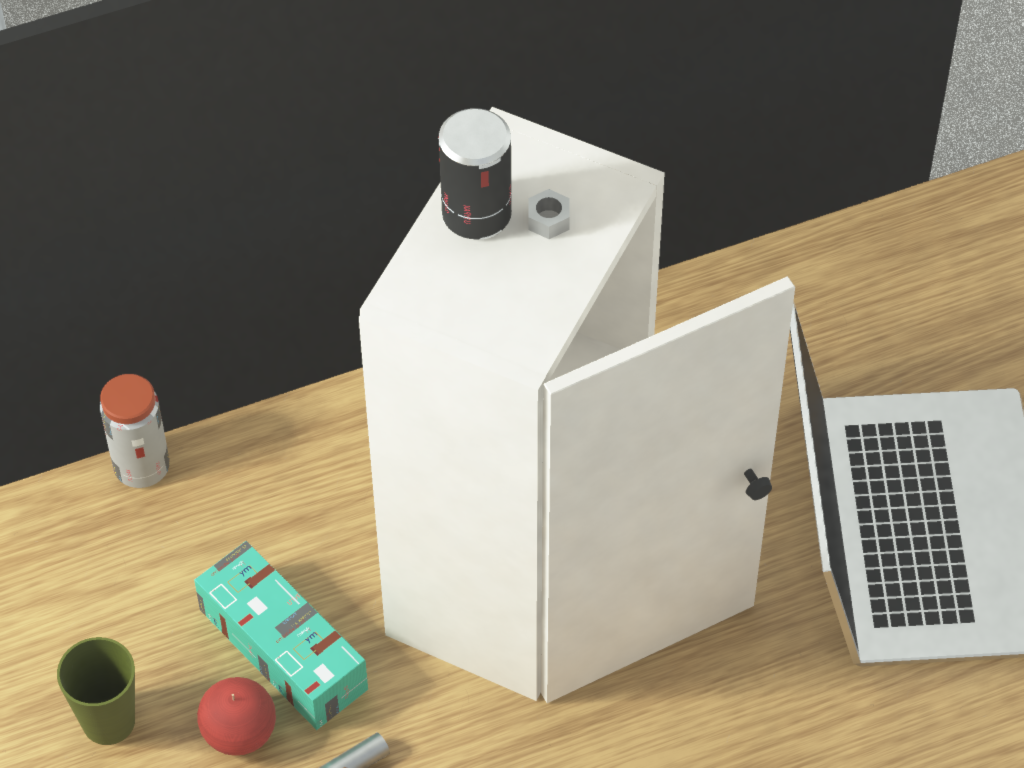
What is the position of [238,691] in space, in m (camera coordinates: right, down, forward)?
(-0.288, 0.324, 3.105)

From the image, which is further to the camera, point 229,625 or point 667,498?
point 229,625

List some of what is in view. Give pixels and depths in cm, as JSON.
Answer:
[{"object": "box", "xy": [281, 635], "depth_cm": 314.9}, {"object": "cup", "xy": [100, 688], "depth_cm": 316.4}]

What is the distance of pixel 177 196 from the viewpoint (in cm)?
346.8

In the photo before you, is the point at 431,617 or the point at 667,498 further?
the point at 431,617

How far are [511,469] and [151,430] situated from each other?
1.936ft

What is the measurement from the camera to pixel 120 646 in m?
3.09

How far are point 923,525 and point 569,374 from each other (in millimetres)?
745

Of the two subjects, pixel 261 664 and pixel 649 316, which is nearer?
pixel 649 316

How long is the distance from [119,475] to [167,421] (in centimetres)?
51.6

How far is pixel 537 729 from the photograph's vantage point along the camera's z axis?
10.376 feet

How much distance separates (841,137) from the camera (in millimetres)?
3905

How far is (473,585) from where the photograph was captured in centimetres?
303.6

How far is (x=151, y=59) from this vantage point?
325.7 cm

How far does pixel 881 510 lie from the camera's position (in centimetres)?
329.7

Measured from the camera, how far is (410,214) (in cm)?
367.4

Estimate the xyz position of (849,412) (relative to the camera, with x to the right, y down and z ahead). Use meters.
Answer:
(0.386, 0.033, 3.371)

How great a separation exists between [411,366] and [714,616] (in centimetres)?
62.5
